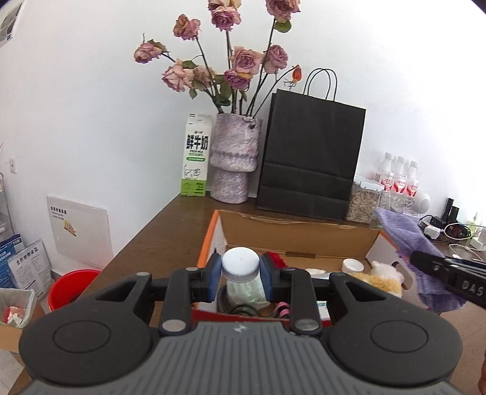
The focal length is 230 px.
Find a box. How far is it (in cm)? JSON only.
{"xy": [304, 244], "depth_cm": 40.5}
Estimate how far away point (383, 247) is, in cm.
37.0
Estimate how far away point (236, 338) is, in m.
0.054
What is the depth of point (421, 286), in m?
0.159
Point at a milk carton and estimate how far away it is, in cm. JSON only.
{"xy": [198, 128], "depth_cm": 58.7}
